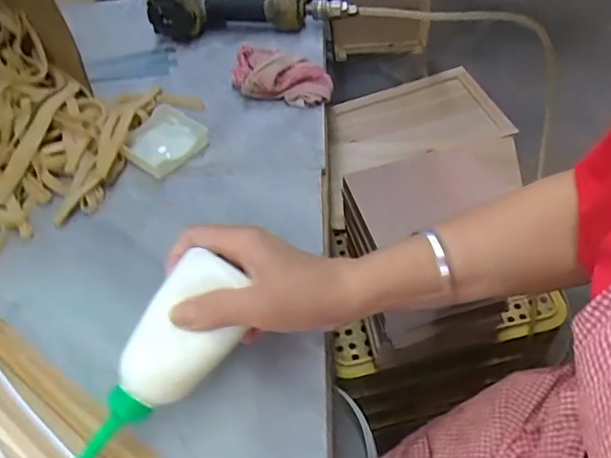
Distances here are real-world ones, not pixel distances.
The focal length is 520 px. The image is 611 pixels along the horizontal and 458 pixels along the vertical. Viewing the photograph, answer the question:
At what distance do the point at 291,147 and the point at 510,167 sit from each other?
664 millimetres

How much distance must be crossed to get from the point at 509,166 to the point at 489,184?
0.179 feet

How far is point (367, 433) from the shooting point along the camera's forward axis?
63.9cm

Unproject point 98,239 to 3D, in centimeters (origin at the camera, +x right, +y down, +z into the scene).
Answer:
(-19.6, 1.0, 50.7)

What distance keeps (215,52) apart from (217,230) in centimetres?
37.7

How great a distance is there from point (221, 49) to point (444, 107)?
616 millimetres

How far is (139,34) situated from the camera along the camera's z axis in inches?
33.87

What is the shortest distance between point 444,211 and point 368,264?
2.377ft

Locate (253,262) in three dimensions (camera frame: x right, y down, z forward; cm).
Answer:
(-3.4, 2.3, 35.1)

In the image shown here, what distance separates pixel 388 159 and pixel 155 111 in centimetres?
50.2

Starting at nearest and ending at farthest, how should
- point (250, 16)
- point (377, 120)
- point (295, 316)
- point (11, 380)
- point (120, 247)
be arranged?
point (295, 316), point (11, 380), point (120, 247), point (250, 16), point (377, 120)

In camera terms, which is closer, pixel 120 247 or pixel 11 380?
pixel 11 380

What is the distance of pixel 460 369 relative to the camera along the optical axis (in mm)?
841

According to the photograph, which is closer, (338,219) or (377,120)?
(338,219)

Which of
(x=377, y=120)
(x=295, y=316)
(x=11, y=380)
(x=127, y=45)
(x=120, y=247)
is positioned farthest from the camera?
(x=377, y=120)

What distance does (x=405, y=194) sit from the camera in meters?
1.000

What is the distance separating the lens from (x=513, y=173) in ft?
3.433

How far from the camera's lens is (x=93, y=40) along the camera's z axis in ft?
2.887

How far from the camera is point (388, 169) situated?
0.961m

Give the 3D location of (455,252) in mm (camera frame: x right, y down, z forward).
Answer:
(109, 17, 369)

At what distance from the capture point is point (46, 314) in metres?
0.462

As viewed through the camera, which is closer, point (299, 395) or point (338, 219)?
point (299, 395)

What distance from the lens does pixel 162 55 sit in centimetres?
68.2
